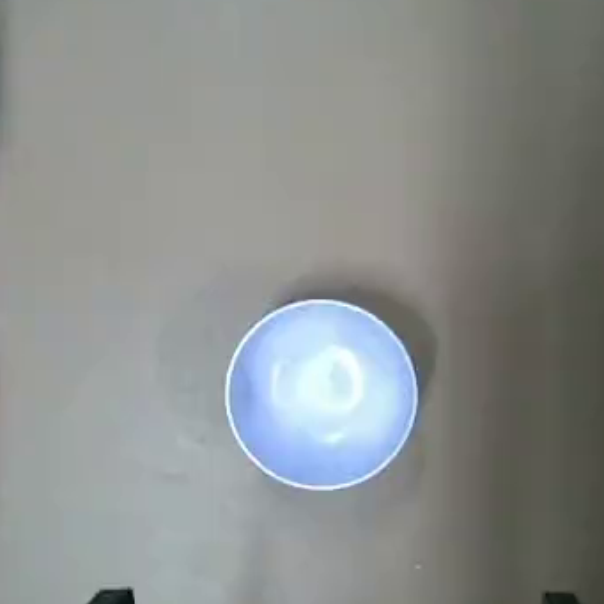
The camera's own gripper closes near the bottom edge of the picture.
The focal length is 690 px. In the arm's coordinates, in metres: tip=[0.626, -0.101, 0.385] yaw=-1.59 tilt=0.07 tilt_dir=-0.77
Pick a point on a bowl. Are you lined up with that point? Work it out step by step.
Bowl: pixel (323, 387)
Spot straight below the gripper: (354, 407)
Offset right in the picture ~ -0.023 m
Offset up in the picture ~ 0.016 m
Picture right, in the arm's axes = (cos(yaw), sin(yaw)) = (cos(-1.59), sin(-1.59)) = (-0.019, -1.000)
Picture up, in the arm's axes = (-sin(yaw), cos(yaw)) = (1.000, -0.019)
Move = offset right * picture right + offset up * picture up = -0.023 * (-0.019, -1.000) + 0.016 * (1.000, -0.019) = (0.016, 0.023) m
New position = tip + move = (0.626, -0.101) + (0.016, 0.023) = (0.642, -0.078) m
Distance to move = sqrt(0.016**2 + 0.023**2) = 0.028 m
Lined up (within 0.02 m)? 0.028 >= 0.02, so no
